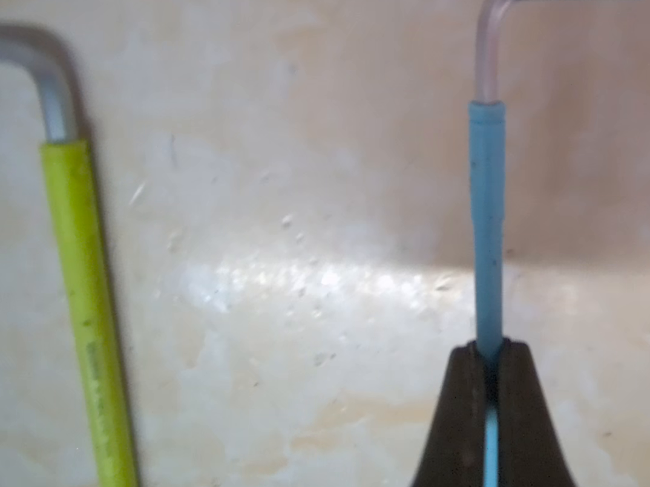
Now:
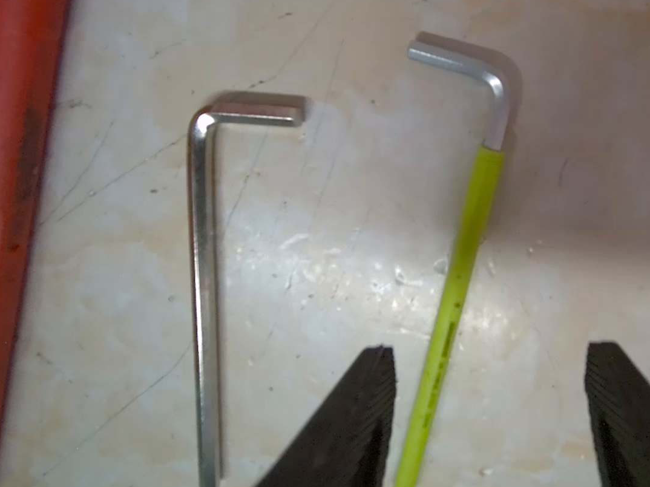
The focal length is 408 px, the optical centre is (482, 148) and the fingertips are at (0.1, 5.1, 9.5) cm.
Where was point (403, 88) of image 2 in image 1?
out of view
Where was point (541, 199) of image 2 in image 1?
[161, 186]
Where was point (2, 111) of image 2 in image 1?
out of view
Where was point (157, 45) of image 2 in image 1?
out of view
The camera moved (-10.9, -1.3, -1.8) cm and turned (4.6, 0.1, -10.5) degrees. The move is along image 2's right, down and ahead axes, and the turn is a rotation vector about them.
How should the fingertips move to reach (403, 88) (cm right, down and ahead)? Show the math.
Match in image 1: out of view, so can't triangulate
Depth ≈ 12.2 cm
Right of the camera = (x - centre x) × depth / focal length = (403 - 482) × 12.2 / 408 = -2.4 cm
Down from the camera = (y - centre y) × depth / focal length = (88 - 148) × 12.2 / 408 = -1.8 cm
Offset = (right, down, depth) - fingertips = (-2.4, -1.8, 12.2) - (0.1, 5.1, 9.5) = (-2.5, -6.9, 2.7) cm
Between the fingers? no
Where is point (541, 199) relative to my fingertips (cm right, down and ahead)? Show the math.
Match in image 1: (161, 186)
Lens distortion: small
With the camera's turn undone = (161, 186) rotated by (-4.6, -0.1, 10.5) degrees = (154, 159)
Disparity in x = 154 - 541 = -387 px
Pixels from centre = 154 - 482 = -328 px
Depth = (focal length × move right - pixels from centre × move ahead) / disparity = (408 × (-10.9) - (-328) × (-1.8)) / (-387) = (-4447.2 - 590.4) / (-387) = -5037.6 / (-387) = 13.0 cm
Right of the camera = (x - centre x) × depth / focal length = (541 - 482) × 13.0 / 408 = 1.9 cm
Down from the camera = (y - centre y) × depth / focal length = (199 - 148) × 13.0 / 408 = 1.6 cm
Offset = (right, down, depth) - fingertips = (1.9, 1.6, 13.0) - (0.1, 5.1, 9.5) = (1.8, -3.5, 3.5) cm
Between the fingers? no
